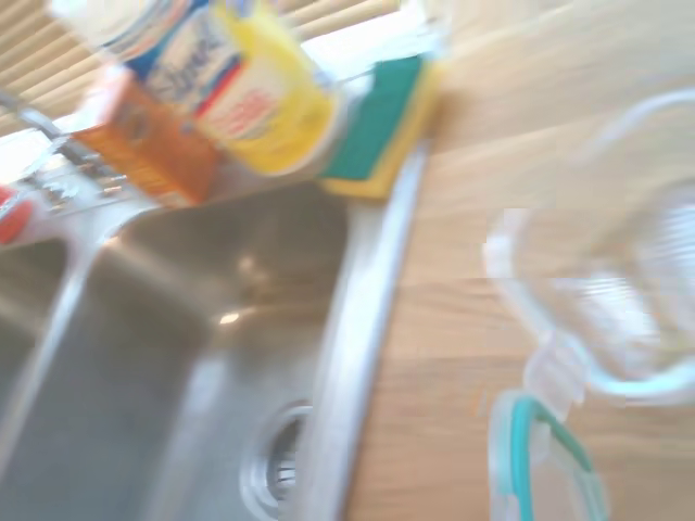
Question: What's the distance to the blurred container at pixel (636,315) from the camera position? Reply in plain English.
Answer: Its depth is about 331 mm.

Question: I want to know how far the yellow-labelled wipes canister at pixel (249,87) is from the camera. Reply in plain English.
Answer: The yellow-labelled wipes canister at pixel (249,87) sits about 473 mm away.

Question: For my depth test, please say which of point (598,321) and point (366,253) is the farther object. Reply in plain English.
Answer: The farther one is point (366,253).

